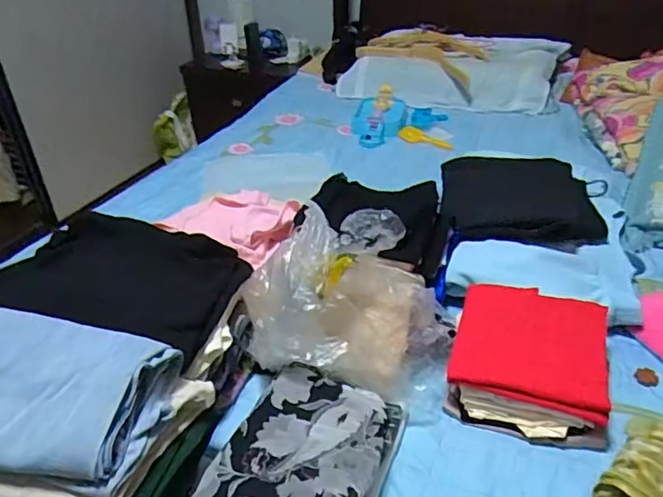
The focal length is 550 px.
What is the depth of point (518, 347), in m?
0.713
